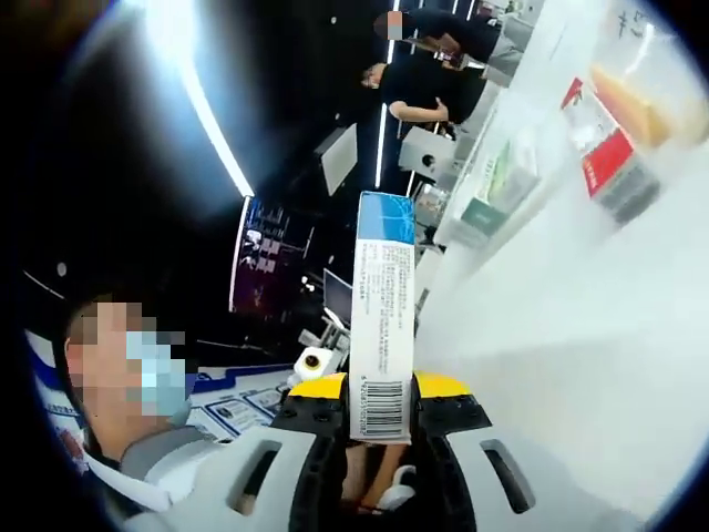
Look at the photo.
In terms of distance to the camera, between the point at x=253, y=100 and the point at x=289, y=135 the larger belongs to the point at x=289, y=135.
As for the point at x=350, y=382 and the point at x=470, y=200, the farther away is the point at x=470, y=200.
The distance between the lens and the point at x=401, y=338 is 0.11 metres.
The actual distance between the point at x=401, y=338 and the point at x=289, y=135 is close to 3.07 metres.
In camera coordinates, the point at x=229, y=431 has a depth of 1.21 metres.
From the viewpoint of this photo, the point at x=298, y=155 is 2.75 metres away.
